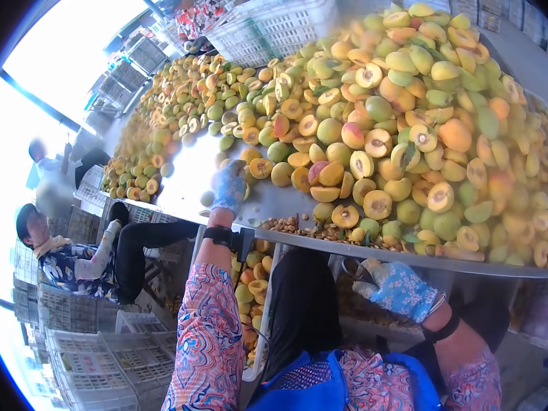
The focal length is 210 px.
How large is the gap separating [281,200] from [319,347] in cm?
36.4

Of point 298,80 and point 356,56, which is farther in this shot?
point 298,80

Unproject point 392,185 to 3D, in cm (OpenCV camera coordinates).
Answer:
(23.3, -4.2, 37.0)

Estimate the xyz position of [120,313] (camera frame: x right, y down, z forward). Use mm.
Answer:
(-917, 614, 869)

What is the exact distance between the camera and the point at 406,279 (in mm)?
258

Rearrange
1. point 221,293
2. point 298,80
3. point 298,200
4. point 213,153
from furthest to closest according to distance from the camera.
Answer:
point 213,153 > point 298,80 > point 298,200 > point 221,293

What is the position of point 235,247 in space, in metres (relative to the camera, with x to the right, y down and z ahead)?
(-0.078, 0.084, 0.412)

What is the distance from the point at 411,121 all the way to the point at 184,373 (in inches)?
22.11

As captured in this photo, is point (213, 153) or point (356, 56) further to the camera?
point (213, 153)

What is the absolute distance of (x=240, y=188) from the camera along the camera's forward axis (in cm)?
44.2

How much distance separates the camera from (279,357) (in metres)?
0.38

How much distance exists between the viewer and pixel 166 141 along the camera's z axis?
88.3cm

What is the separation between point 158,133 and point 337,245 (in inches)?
37.61

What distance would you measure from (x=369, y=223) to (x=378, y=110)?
234mm

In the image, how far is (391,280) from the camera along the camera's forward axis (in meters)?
0.27

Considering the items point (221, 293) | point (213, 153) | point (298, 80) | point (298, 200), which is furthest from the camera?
point (213, 153)

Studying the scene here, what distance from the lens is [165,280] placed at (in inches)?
46.90

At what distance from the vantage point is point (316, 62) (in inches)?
17.90

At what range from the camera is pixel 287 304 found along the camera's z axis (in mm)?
413

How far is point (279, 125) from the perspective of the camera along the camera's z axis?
20.42 inches

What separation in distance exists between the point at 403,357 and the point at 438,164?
1.113ft

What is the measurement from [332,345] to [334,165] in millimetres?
398
